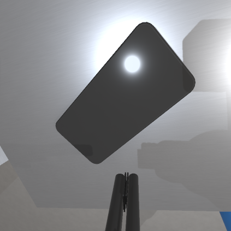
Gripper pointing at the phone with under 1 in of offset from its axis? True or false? false
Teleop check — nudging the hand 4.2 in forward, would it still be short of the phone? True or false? false
